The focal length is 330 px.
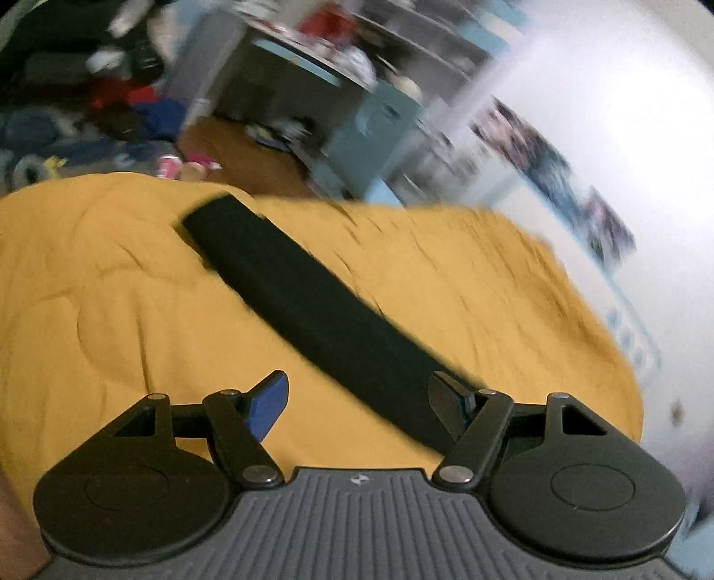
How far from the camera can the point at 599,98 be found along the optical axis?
1.362 metres

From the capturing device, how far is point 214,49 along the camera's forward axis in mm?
1349

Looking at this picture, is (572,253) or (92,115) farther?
(572,253)

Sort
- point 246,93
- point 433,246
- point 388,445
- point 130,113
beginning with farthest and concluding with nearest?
point 246,93, point 130,113, point 433,246, point 388,445

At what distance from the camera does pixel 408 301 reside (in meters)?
0.626

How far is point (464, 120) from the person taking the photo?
1.878 meters

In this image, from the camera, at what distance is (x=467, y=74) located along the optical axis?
1.649 meters

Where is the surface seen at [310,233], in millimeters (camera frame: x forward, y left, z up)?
(534, 71, 100)

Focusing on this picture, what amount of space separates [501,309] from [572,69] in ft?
5.753

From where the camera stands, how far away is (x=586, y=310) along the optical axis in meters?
1.431

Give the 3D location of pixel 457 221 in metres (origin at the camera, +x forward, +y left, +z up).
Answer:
(1.329, -0.431, 0.306)

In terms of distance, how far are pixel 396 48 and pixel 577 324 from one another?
217.2 centimetres

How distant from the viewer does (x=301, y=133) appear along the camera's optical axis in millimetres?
2176

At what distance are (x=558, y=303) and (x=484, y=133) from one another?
1156 millimetres

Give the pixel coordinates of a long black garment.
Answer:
(304, 295)

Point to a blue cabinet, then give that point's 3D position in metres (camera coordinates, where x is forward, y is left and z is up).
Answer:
[371,134], at (1.116, -0.062, 0.582)

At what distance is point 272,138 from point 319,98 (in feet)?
1.522

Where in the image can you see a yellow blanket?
(112, 290)

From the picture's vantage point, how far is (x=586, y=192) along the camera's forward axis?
61.75 inches

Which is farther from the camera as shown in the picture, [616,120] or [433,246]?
[616,120]

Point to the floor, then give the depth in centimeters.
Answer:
[238,157], 186.2 centimeters
